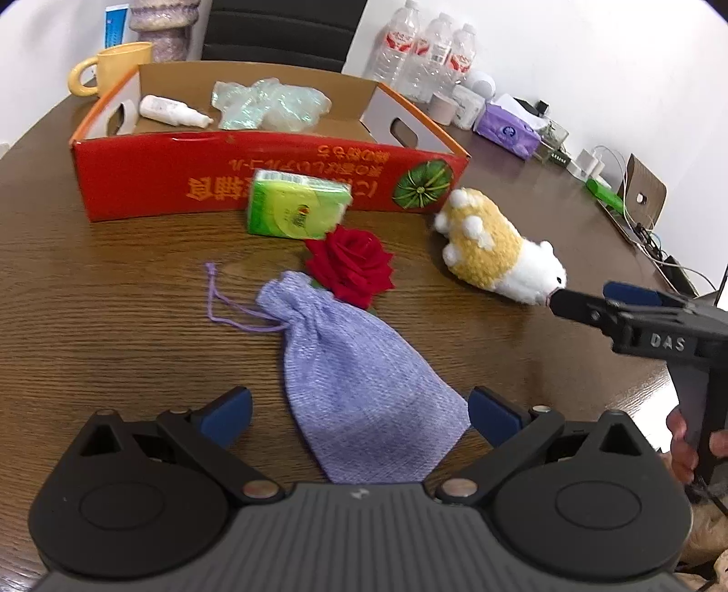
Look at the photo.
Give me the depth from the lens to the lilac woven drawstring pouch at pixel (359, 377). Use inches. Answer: Approximately 6.5 in.
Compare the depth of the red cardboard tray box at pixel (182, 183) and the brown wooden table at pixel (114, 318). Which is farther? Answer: The red cardboard tray box, by depth.
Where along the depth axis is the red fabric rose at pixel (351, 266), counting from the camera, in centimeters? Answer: 20.1 cm, roughly.
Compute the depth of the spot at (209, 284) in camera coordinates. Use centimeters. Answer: Looks like 20.2 cm.
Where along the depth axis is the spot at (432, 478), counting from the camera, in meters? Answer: Depth: 0.168 m.
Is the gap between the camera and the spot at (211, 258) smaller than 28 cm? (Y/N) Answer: Y
